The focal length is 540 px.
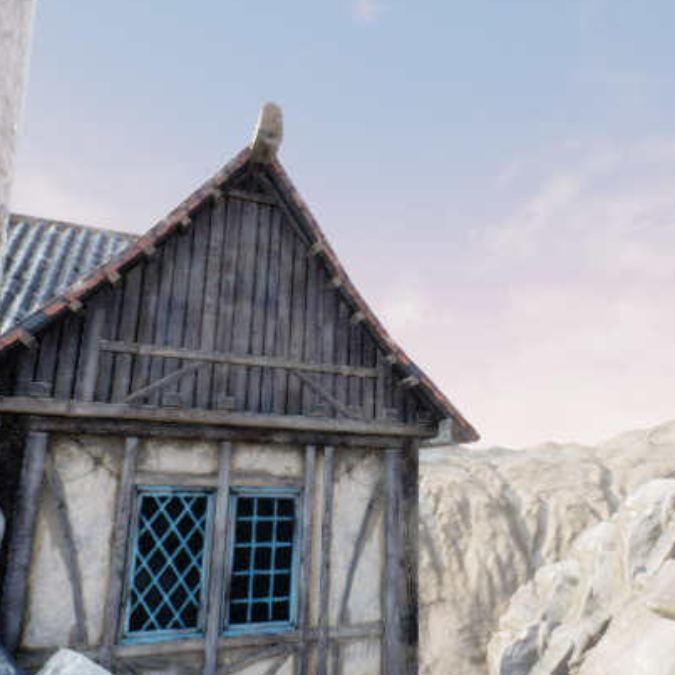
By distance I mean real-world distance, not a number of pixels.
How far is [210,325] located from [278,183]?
5.62ft

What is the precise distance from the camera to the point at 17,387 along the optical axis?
4.75 metres

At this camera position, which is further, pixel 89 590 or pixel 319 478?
pixel 319 478

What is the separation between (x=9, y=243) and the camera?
7.26 m

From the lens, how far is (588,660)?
23610 mm

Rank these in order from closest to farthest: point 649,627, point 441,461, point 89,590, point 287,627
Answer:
point 89,590
point 287,627
point 649,627
point 441,461

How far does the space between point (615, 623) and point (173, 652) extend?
27004 millimetres

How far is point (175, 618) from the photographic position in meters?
4.80

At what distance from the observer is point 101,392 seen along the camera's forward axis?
4944 mm

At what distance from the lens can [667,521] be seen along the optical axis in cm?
2764

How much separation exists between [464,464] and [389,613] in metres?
54.7

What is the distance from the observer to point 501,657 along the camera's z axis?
2594 centimetres

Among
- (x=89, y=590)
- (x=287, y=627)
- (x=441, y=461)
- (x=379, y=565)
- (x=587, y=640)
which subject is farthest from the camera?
(x=441, y=461)

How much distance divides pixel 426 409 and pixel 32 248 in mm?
5529

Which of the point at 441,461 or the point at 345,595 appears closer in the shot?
the point at 345,595

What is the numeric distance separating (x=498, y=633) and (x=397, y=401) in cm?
2844

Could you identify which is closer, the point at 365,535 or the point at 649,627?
the point at 365,535

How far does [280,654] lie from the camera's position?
4995mm

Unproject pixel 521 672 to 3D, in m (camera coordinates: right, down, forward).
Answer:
(8.96, 16.30, 24.75)

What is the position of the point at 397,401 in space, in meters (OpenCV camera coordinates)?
(0.68, 0.72, 5.88)

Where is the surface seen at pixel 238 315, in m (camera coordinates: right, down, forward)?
(-0.99, -0.20, 5.55)

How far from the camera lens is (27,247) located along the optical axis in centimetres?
728

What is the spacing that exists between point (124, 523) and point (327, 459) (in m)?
1.99
